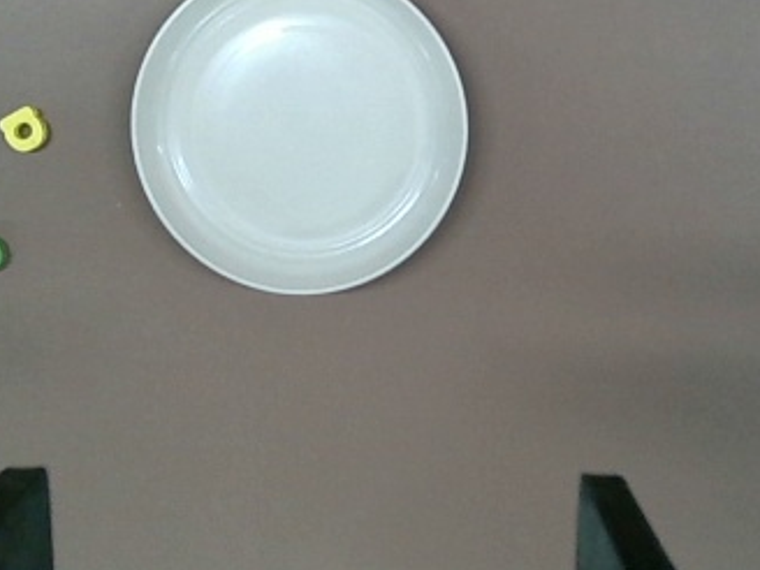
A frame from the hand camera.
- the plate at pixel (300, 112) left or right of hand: left
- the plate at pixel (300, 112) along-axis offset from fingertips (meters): 0.390
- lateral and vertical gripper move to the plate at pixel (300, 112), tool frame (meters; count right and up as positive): -0.035, 0.049
